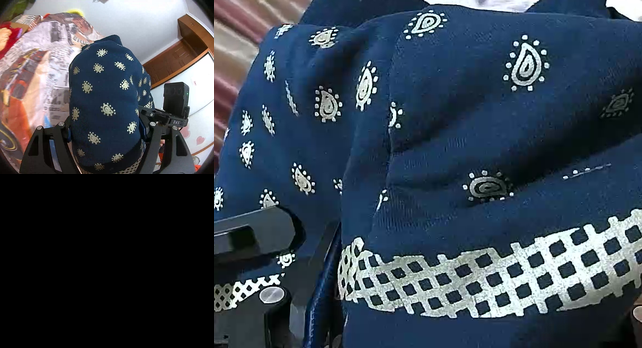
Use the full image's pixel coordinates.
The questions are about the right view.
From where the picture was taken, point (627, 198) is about 7.0cm away.
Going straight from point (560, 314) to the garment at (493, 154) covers 4.2cm.
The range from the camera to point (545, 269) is 7.3cm.
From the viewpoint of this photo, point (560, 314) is 6.8cm away.
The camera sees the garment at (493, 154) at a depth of 8.2cm.
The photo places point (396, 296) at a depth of 8.6cm.
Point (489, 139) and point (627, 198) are 3.8cm apart.
